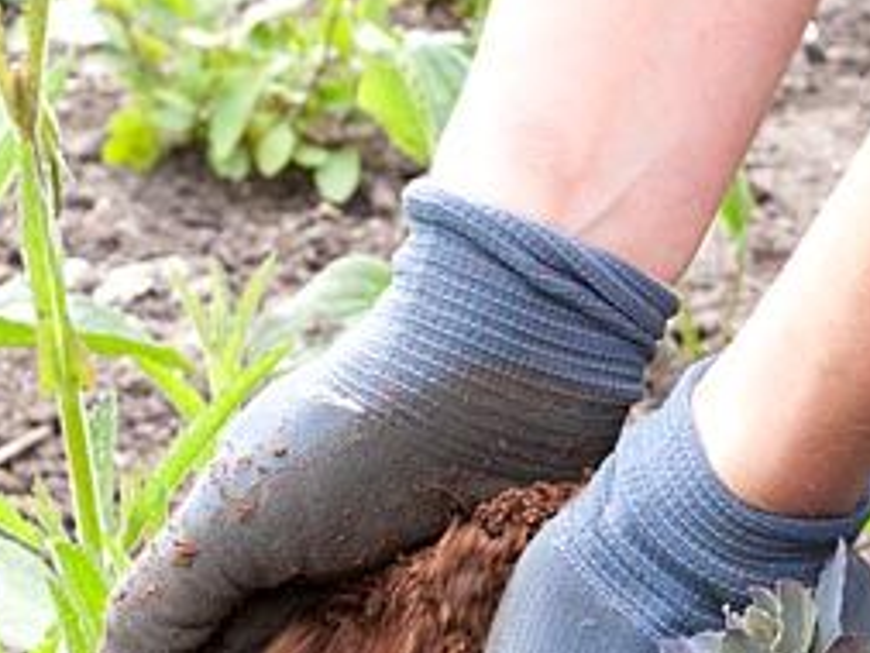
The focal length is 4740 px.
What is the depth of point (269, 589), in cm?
137.7
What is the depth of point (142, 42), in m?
1.932
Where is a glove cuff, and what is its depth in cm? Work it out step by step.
Position in the image: (689, 527)
Edges: (565, 510), (851, 541)
Span in pixels = √((851 − 565)² + (541 − 510)²) = 288 px
True span ≈ 7.9 cm
Distance = focal length × true span ÷ span in pixels = 4740 × 7.9 ÷ 288 = 130.0 cm
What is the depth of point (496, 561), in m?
1.360
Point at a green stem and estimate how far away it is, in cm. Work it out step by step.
Position in the image: (60, 345)
Edges: (25, 142), (94, 558)
Span in pixels = √((94 − 25)² + (558 − 142)²) = 422 px
True span ≈ 12.3 cm
Distance = focal length × true span ÷ span in pixels = 4740 × 12.3 ÷ 422 = 138.2 cm
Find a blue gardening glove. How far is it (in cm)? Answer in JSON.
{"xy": [352, 493], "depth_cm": 135.4}
